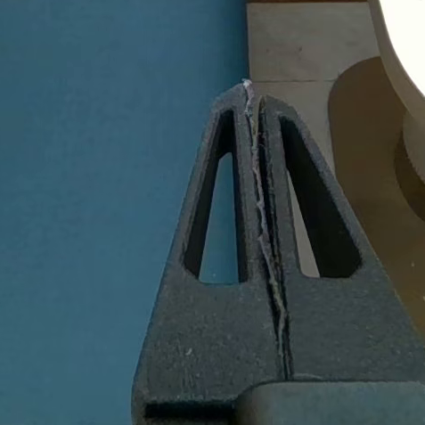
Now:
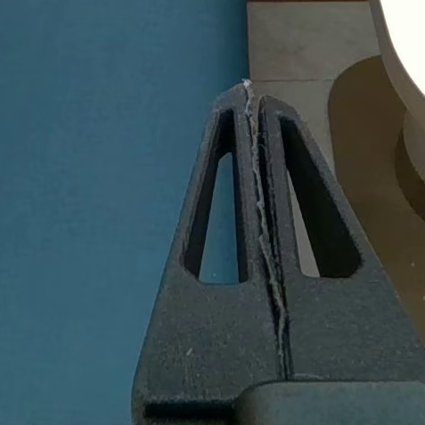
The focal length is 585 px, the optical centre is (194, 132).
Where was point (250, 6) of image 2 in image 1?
[250, 7]
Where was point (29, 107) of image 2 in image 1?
[30, 107]
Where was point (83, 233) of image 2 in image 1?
[83, 234]
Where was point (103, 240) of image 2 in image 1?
[103, 240]
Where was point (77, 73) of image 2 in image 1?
[78, 74]
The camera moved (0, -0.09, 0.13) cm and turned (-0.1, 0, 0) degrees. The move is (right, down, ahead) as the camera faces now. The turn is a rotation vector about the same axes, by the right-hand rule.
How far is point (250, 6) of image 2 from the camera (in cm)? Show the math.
In image 1: (250, 7)
Lens distortion: small
With the camera's turn undone = (250, 7) rotated by (0.1, 0, 0) degrees = (250, 6)
Disparity in x = 250 − 250 = 0 px, too small to triangulate
Depth by eye ≈ 165.6 cm
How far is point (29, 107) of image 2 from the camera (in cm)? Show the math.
In image 1: (30, 107)
Lens distortion: small
With the camera's turn undone = (30, 107) rotated by (0.1, 0, 0) degrees = (30, 106)
Disparity in x = 30 − 29 = 1 px, too small to triangulate
Depth by eye ≈ 75.4 cm
